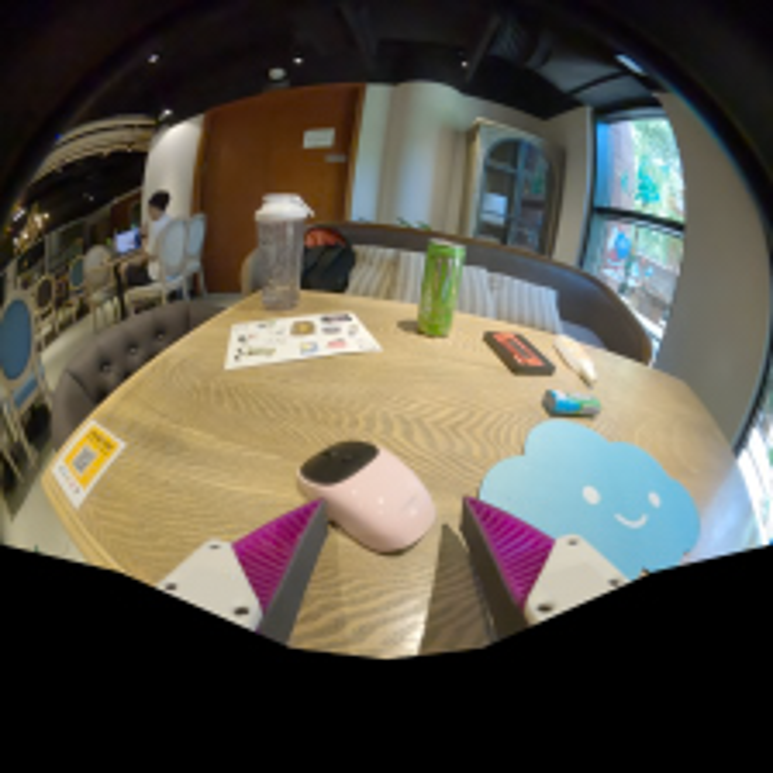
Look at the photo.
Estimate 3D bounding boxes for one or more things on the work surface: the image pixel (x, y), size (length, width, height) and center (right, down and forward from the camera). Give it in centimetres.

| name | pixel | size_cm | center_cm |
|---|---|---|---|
| pink computer mouse | [370, 495] | [9.5, 5.6, 3.5] | [-1.4, 7.7, 20.0] |

